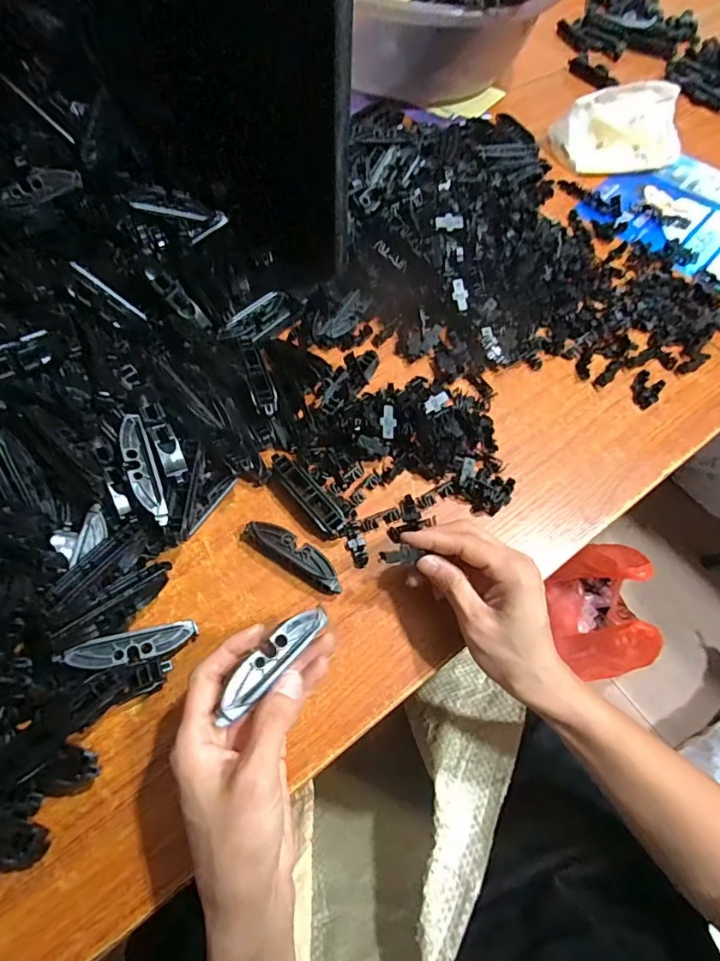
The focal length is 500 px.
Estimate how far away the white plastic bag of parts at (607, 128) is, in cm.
58.4
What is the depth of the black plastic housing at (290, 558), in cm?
36.1
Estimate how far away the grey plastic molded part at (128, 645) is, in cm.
31.6
